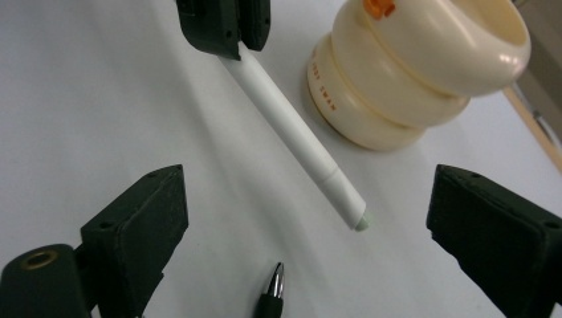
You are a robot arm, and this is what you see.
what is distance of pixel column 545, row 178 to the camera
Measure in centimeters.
roughly 30.4 centimeters
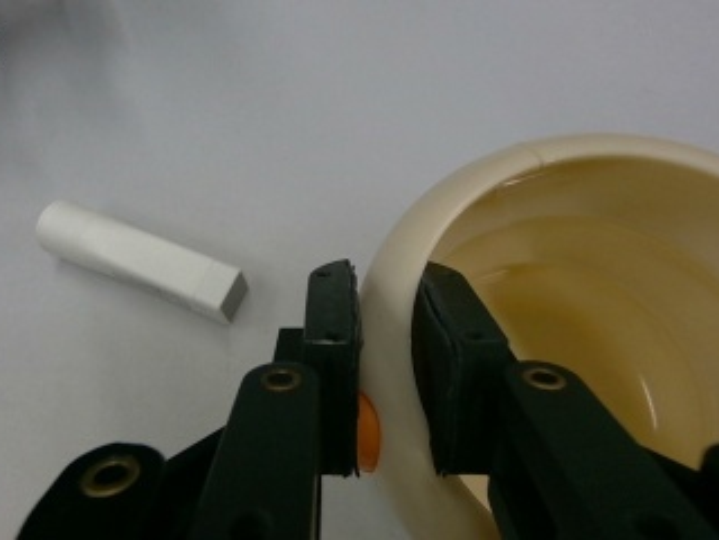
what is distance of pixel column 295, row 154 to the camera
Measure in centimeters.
roughly 23.6 centimeters
